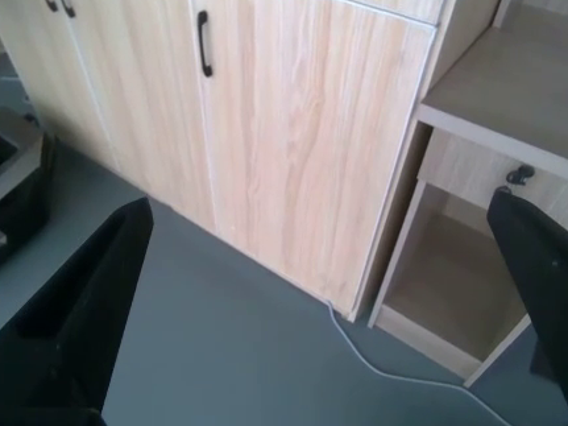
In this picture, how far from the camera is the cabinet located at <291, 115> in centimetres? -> Looks like 75.9 cm.
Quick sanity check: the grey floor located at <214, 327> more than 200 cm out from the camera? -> No.
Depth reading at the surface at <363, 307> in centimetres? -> That's 103.7 cm.
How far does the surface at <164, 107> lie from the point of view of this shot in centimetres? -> About 95.7 cm from the camera.
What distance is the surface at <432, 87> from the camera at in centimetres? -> It's about 63.7 cm away.
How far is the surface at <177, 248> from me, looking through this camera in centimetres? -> Around 120.3 cm.
